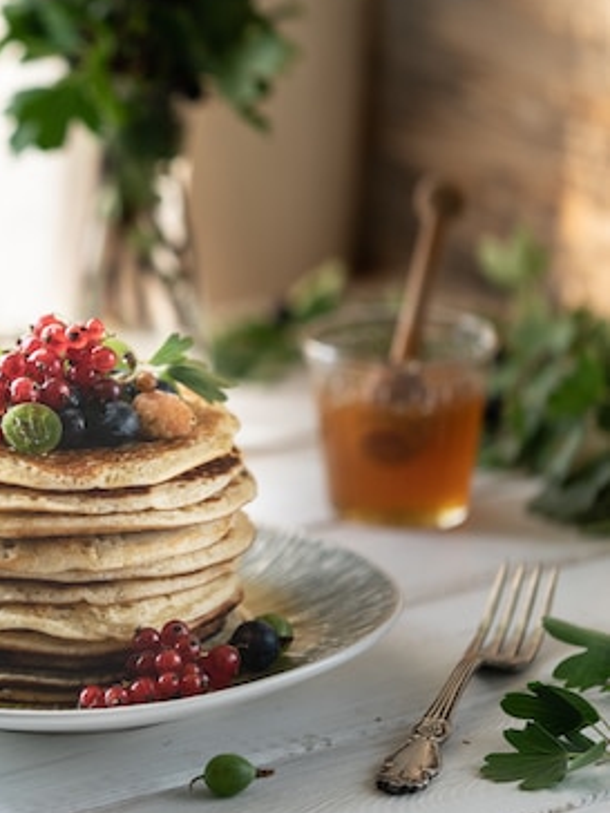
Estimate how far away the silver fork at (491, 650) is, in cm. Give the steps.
Opposite edges: (542, 564), (402, 796)
Real size ≈ 8.9 cm
Size in pixels = √((542 - 402)² + (796 - 564)²) = 271 px
Focal length ≈ 2910 px
Distance = focal length × real size / size in pixels = 2910 × 8.9 / 271 = 95.6 cm
